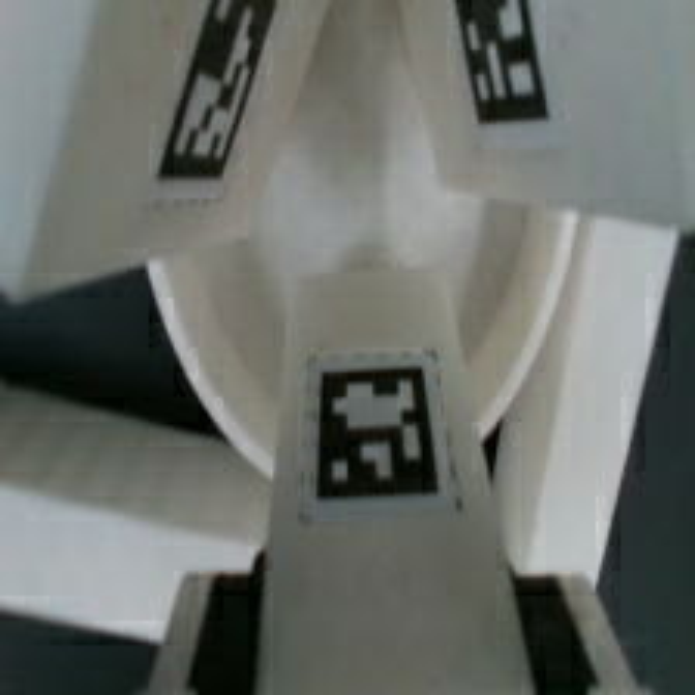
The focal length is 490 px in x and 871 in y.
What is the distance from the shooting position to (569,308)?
117 millimetres

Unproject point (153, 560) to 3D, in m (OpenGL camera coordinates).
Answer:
(-0.051, -0.031, -0.125)

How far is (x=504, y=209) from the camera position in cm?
13.0

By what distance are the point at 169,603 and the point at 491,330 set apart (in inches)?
3.68

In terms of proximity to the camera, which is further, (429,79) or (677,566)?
(677,566)

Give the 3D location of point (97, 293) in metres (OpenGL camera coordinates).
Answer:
(-0.074, 0.008, -0.143)

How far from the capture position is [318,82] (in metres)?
0.127

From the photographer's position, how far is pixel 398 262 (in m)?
0.137

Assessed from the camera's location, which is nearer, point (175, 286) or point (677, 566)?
point (175, 286)

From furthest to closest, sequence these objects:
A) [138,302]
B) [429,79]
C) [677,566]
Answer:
1. [677,566]
2. [138,302]
3. [429,79]

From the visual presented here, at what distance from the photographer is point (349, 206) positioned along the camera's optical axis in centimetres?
13.3

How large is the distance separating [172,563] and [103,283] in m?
0.051

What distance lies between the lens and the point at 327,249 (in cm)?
13.5

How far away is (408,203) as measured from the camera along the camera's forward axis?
13.3cm

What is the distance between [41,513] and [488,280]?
0.120m

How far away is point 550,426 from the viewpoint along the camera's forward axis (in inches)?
4.84

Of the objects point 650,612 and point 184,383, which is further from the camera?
point 650,612

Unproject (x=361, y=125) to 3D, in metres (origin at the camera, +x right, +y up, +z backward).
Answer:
(0.002, 0.032, -0.129)

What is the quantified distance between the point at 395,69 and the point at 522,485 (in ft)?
0.229

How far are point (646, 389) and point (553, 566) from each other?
0.167 ft

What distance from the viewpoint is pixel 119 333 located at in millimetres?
145

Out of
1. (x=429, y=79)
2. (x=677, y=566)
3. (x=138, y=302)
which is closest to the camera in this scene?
(x=429, y=79)

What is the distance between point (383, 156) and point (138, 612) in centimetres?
9.3
